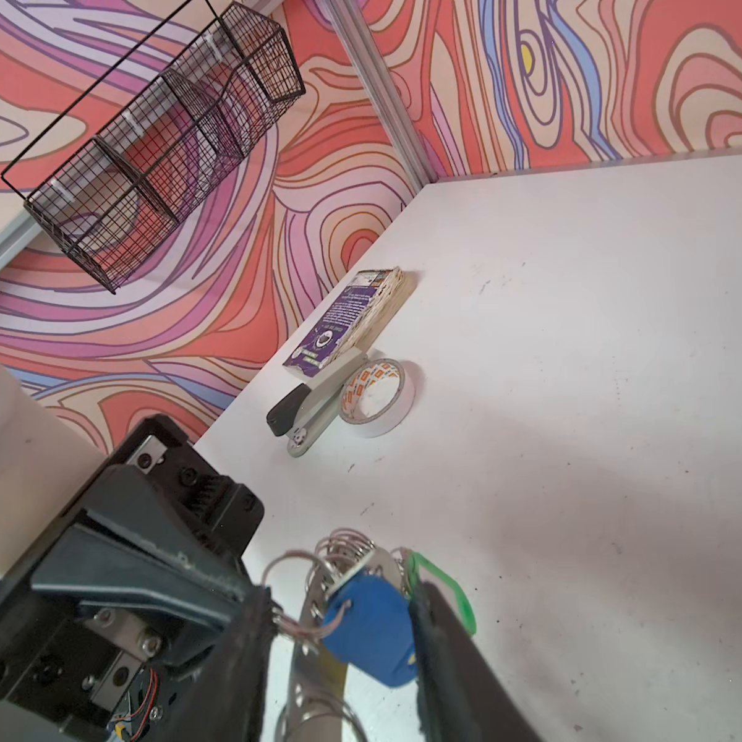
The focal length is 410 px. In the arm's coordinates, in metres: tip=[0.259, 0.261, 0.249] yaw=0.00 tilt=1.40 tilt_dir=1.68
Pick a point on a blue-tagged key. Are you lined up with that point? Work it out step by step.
Blue-tagged key: pixel (370, 632)
Spot straight below the gripper: (381, 642)
Error right in the picture ≈ -0.003 m
Error up in the picture ≈ 0.003 m
Picture right, in the arm's axes = (cos(yaw), sin(yaw)) = (cos(0.00), sin(0.00)) = (1.000, 0.000)
Picture up, in the arm's axes = (-sin(yaw), cos(yaw)) = (0.000, 1.000)
Move = error right · picture right + error up · picture up = -0.003 · (1.000, 0.000) + 0.003 · (0.000, 1.000) = (-0.003, 0.003) m
New position = tip + move = (0.259, 0.261) + (-0.003, 0.003) = (0.256, 0.264) m
Distance to move = √((-0.003)² + 0.003²) = 0.004 m
Lined up (within 0.02 m)? 0.004 < 0.02, so yes
